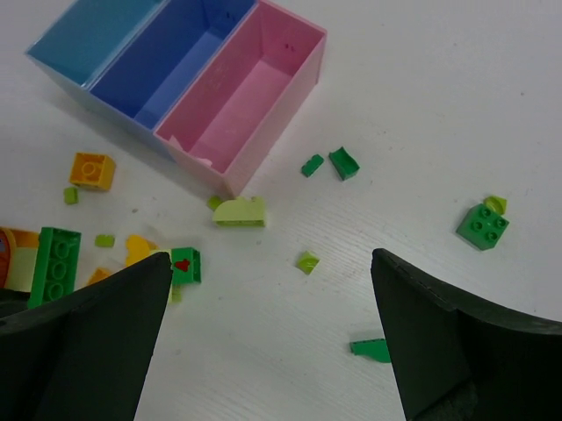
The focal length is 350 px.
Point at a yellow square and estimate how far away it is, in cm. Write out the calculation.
Pixel: (92, 169)
Endpoints: (88, 189), (96, 153)
Span in pixels = sqrt((96 - 88)^2 + (189 - 153)^2) = 37 px
True span: about 3.6 cm
Distance from the camera = focal length * true span / span in pixels = 350 * 3.6 / 37 = 34.1 cm
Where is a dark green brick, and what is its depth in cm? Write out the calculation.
Pixel: (482, 224)
Endpoints: (471, 244), (492, 210)
Span in pixels = sqrt((492 - 471)^2 + (244 - 210)^2) = 40 px
True span: about 3.7 cm
Distance from the camera = focal length * true span / span in pixels = 350 * 3.7 / 40 = 32.4 cm
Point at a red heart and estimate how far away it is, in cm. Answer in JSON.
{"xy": [184, 266], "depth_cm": 30.5}
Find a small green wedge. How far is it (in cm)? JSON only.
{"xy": [371, 349], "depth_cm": 30.3}
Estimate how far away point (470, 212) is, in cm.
34.2
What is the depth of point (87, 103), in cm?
34.8
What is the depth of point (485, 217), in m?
0.33
